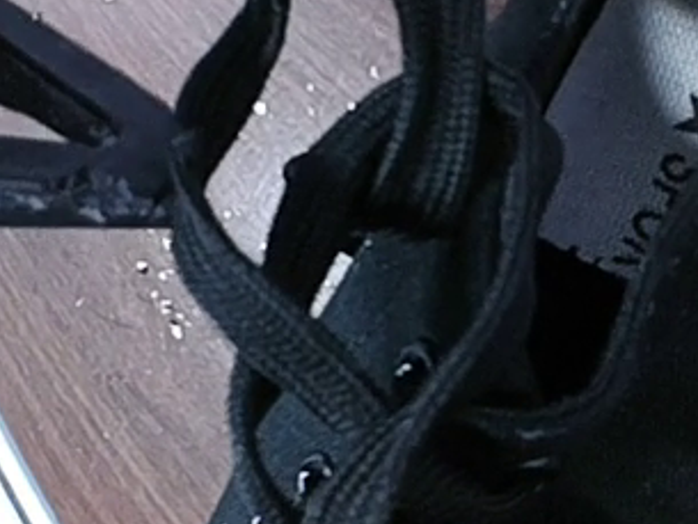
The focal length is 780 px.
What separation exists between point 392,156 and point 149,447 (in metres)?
0.165

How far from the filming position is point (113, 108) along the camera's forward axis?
108 millimetres

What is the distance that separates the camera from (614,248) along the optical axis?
0.362 ft

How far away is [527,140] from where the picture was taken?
3.22 inches

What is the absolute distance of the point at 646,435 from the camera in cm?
9.7

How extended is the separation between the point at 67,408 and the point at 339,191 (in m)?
0.195

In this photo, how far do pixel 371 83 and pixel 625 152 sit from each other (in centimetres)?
7.4

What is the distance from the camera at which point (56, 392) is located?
252 millimetres

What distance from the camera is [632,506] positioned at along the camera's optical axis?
0.330ft

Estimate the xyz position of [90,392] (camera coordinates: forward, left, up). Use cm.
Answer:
(23.9, 8.4, -4.2)

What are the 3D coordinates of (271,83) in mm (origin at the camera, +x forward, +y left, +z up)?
(191, 20, 44)

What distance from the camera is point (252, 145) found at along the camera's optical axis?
0.639 ft

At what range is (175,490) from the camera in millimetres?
216

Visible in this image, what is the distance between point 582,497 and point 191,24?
16.6cm

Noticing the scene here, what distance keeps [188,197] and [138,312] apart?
14.7cm

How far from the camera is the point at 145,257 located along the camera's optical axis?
0.220 meters

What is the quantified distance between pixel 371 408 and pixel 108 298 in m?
0.172

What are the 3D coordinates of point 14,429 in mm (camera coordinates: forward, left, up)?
(271, 127, -63)
